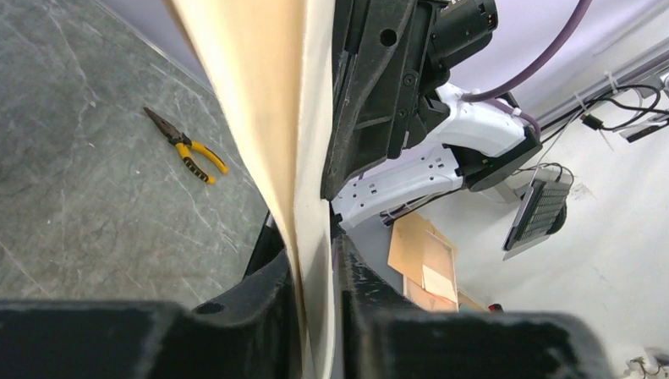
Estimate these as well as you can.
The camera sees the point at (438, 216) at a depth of 114.8 centimeters.
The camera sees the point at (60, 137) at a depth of 48.7 centimeters.
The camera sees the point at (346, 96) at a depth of 15.9 centimeters.
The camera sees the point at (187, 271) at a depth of 51.5 centimeters.
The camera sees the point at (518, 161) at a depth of 49.6 centimeters.
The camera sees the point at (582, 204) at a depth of 112.6 centimeters.
